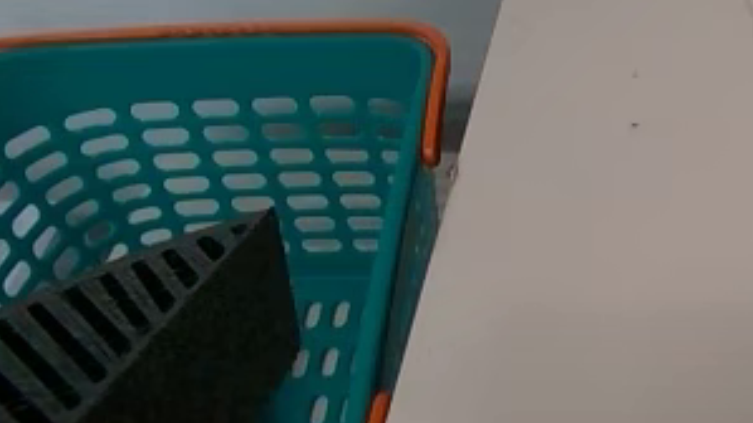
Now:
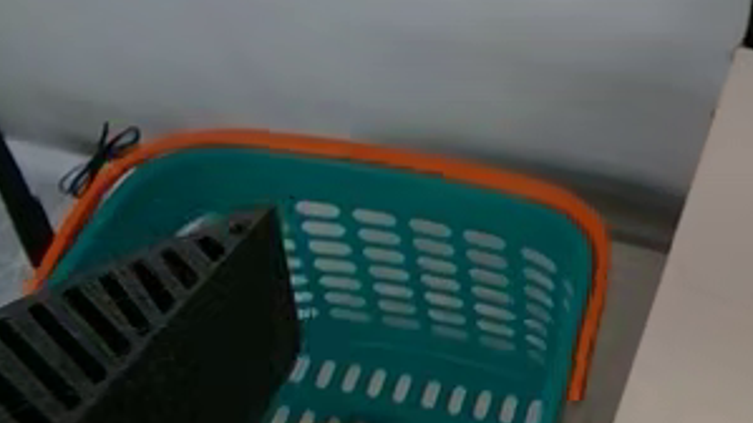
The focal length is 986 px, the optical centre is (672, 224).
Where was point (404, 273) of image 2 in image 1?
[259, 174]
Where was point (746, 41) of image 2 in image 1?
out of view
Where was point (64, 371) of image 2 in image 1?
on the gripper
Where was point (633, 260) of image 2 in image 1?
hidden
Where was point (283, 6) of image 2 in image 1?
out of view
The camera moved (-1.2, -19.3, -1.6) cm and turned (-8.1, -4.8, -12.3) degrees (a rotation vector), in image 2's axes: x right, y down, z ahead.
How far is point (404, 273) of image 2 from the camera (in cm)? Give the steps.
Same point in image 1: (259, 174)
Lens distortion: small
Without the rotation = (259, 174) rotated by (8.1, 4.8, 12.3) degrees = (379, -41)
Shift in y = -41 - 273 = -314 px
Pixels from centre = -41 - 224 = -265 px
Depth = (focal length × move down - pixels from centre × move ahead) / shift = (986 × (-19.3) - (-265) × (-1.6)) / (-314) = (-19029.8 - 424) / (-314) = -19453.8 / (-314) = 62.0 cm
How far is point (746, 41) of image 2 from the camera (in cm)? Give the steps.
Same point in image 1: out of view, so can't triangulate
Estimated depth ≈ 55.3 cm
